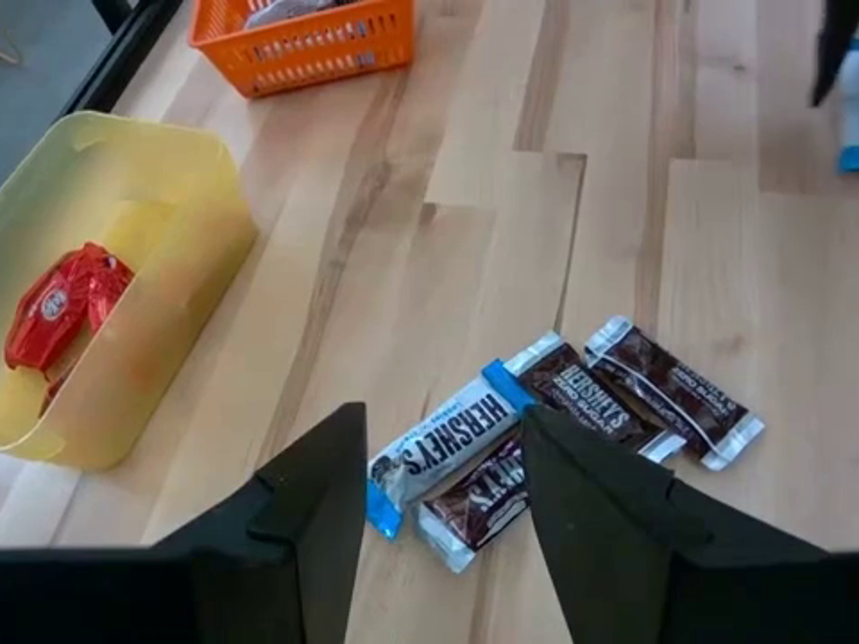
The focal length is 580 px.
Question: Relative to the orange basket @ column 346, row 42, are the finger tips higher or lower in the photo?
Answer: lower

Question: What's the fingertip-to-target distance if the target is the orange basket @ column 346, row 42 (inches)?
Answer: 13.4in

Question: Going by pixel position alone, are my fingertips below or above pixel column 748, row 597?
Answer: above

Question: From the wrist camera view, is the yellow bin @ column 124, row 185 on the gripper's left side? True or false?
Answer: true

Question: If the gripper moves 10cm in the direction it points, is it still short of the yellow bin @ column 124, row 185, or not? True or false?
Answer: true

